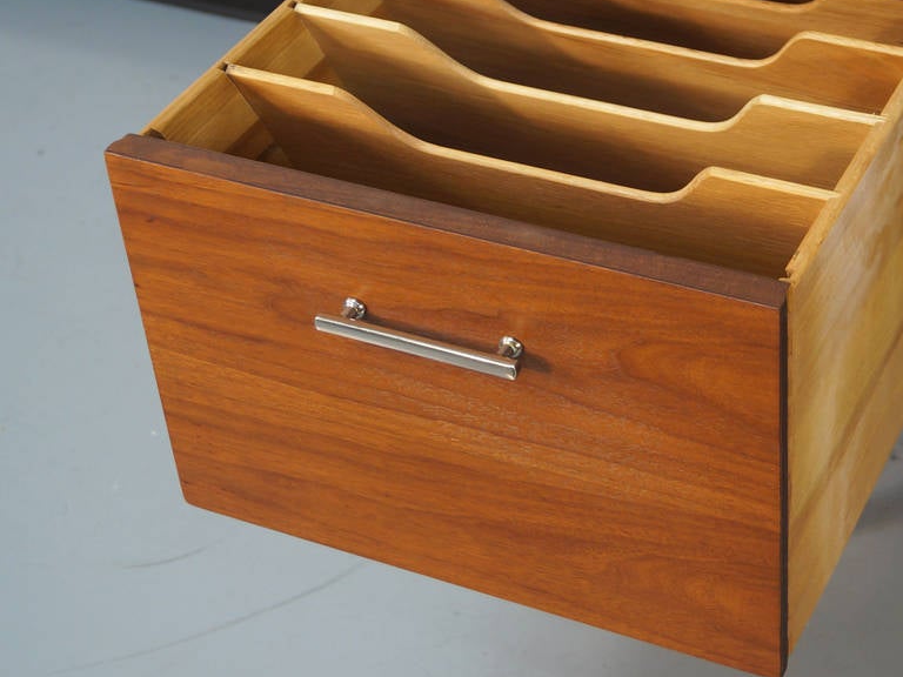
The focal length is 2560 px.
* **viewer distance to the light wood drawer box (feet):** 4.4
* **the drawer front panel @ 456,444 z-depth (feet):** 4.7
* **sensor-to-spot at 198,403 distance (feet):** 4.9
